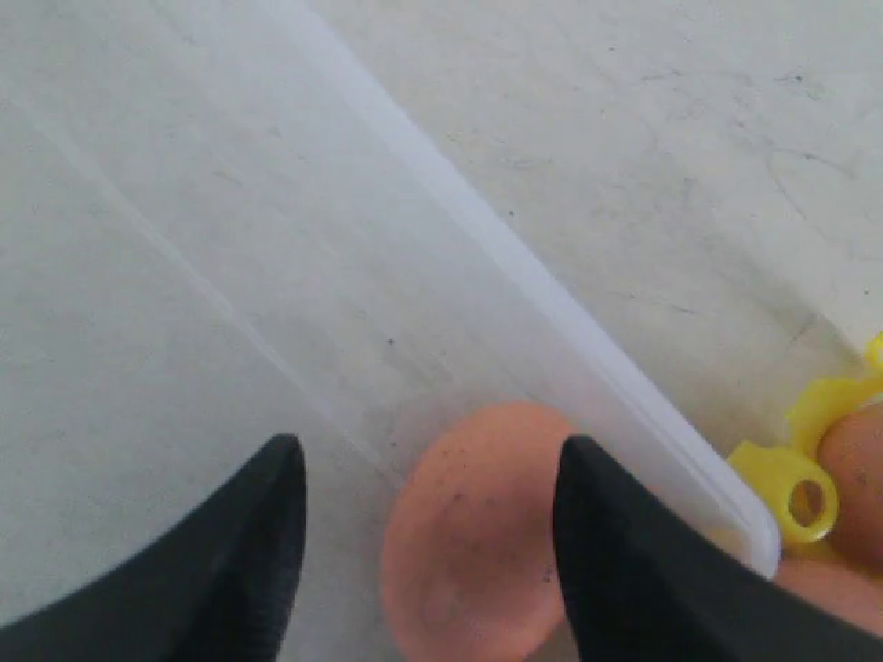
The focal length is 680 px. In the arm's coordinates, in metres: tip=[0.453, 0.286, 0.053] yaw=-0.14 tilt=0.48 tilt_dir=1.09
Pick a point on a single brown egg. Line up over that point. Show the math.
Single brown egg: pixel (469, 553)
Going straight down, the gripper lands at: (421, 469)
Gap right in the image ≈ 0.008 m
Gap up in the image ≈ -0.014 m
Image right, in the arm's axes = (cos(yaw), sin(yaw)) = (cos(-0.14), sin(-0.14)) = (0.990, -0.140)
Image up, in the arm's axes = (-sin(yaw), cos(yaw)) = (0.140, 0.990)
Move = gap right · image right + gap up · image up = 0.008 · (0.990, -0.140) + (-0.014) · (0.140, 0.990) = (0.006, -0.015) m
Target = tip + move = (0.453, 0.286) + (0.006, -0.015) = (0.459, 0.271) m
Distance to move = √(0.006² + (-0.015)²) = 0.016 m
Lined up before moving (within 0.02 m)? 0.016 < 0.02, so yes
